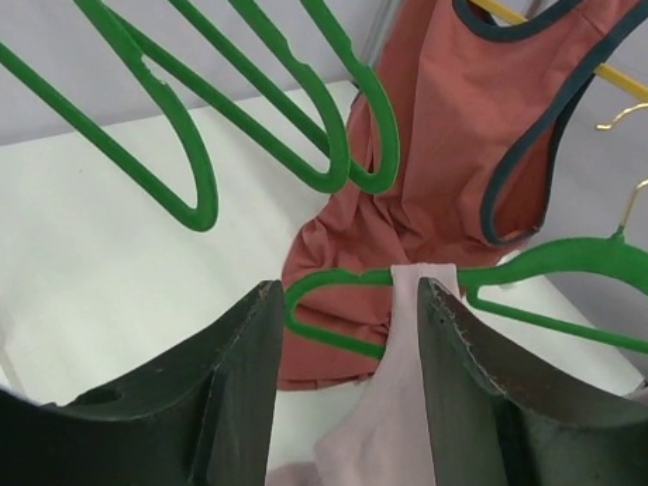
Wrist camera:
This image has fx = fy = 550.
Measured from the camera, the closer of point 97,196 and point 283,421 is point 283,421.
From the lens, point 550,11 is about 519 millimeters away.
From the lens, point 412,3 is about 580 millimeters away.
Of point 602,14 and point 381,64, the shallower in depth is point 602,14.
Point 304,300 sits 656 millimeters from the camera.
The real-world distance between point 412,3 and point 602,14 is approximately 193 millimeters.
